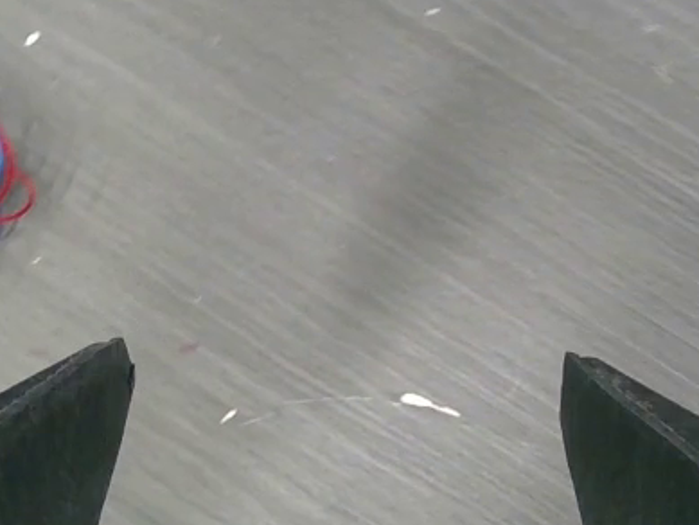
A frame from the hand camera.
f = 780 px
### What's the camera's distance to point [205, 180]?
about 339 millimeters

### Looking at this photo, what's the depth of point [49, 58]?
about 341 millimeters

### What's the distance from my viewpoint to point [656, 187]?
about 317 millimeters

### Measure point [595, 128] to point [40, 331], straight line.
about 260 millimeters

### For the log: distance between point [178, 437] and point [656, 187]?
about 234 millimeters

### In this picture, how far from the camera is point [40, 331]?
about 355 millimeters

